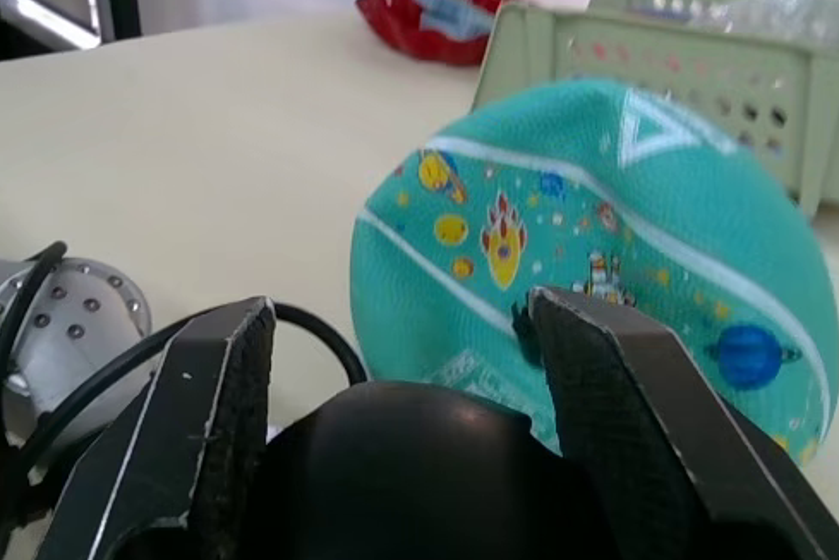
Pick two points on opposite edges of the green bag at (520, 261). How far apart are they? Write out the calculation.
Actual size ≈ 16.1 cm
Endpoints: (352, 252), (830, 279)
Size in pixels = √((830 - 352)² + (279 - 252)²) = 479 px
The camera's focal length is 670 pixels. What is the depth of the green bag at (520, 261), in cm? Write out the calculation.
Distance from the camera = focal length · actual size / size in pixels = 670 · 16.1 / 479 = 22.5 cm
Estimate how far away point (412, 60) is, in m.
0.737
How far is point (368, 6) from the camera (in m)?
0.781
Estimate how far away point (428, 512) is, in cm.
7.0
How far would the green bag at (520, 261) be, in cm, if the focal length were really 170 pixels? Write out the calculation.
Distance from the camera = focal length · actual size / size in pixels = 170 · 16.1 / 479 = 5.7 cm
